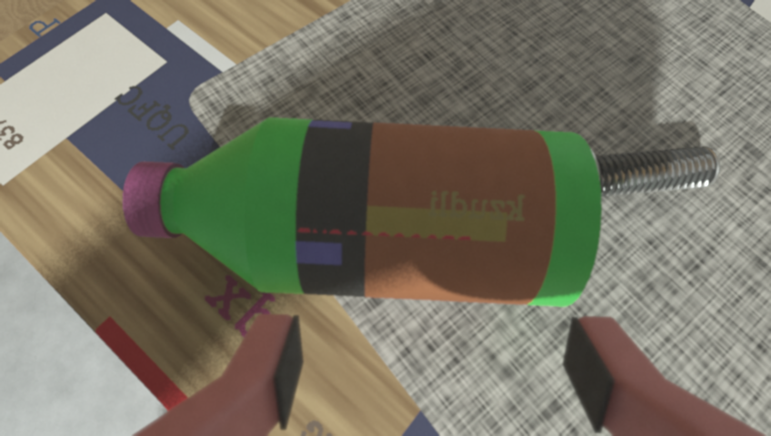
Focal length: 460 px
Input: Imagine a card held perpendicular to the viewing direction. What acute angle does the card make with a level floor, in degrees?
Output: 22°
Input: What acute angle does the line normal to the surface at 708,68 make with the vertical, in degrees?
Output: 0°
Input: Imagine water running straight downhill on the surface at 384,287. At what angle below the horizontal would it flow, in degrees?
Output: 76°
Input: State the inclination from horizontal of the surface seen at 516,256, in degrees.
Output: 44°
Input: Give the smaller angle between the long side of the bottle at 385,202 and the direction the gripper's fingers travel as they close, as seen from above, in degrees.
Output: 2°
